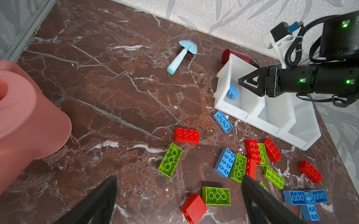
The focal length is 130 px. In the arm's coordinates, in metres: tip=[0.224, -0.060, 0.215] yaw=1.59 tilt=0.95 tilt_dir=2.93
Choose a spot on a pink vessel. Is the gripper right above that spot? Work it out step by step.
Pink vessel: pixel (29, 120)
Going straight down, the gripper lands at: (147, 179)
Offset right in the picture ≈ -0.166 m
Offset up in the picture ≈ 0.066 m
Picture right, in the arm's axes = (cos(yaw), sin(yaw)) = (cos(1.59), sin(1.59)) = (-0.019, 1.000)
Picture up, in the arm's axes = (-sin(yaw), cos(yaw)) = (-1.000, -0.019)
Move = offset right × picture right + offset up × picture up = -0.166 × (-0.019, 1.000) + 0.066 × (-1.000, -0.019) = (-0.063, -0.167) m
Target = tip + move = (0.224, -0.060) + (-0.063, -0.167) = (0.161, -0.227) m
Length of the move = √((-0.063)² + (-0.167)²) = 0.178 m
Lined up (within 0.02 m)? 0.178 ≥ 0.02, so no
